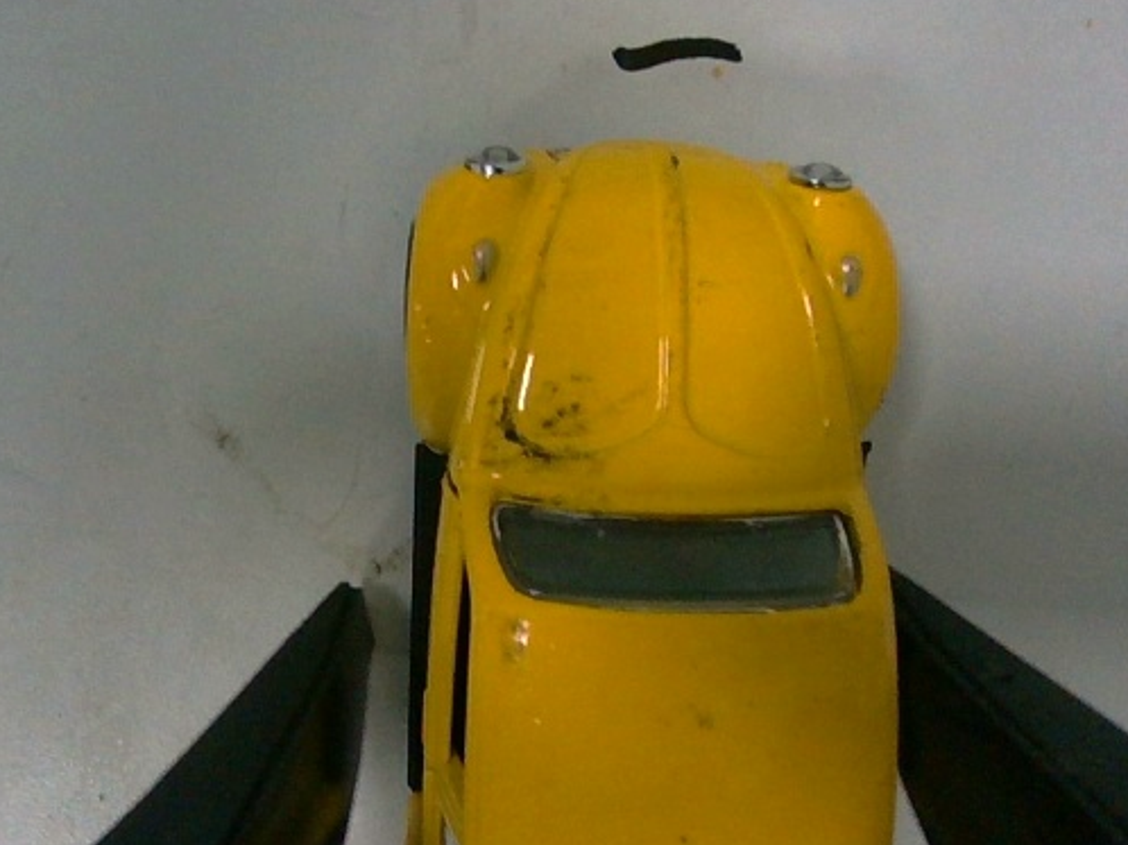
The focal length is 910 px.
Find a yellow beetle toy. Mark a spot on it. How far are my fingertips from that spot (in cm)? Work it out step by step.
Where the fingertips would meet: at (570, 596), depth ≈ 10.0 cm
Yellow beetle toy: at (658, 544), depth ≈ 7.7 cm
Forward = object depth − fingertip depth = 7.7 − 10.0 = -2.3 cm
Right of the fingertips ≈ 0.6 cm
Down from the fingertips ≈ -1.0 cm
Total distance = √(forward² + right² + down²) = √((-2.3)² + 0.6² + (-1.0)²) = 2.6 cm
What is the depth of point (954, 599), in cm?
11.2
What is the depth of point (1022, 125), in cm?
11.1
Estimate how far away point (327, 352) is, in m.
0.105
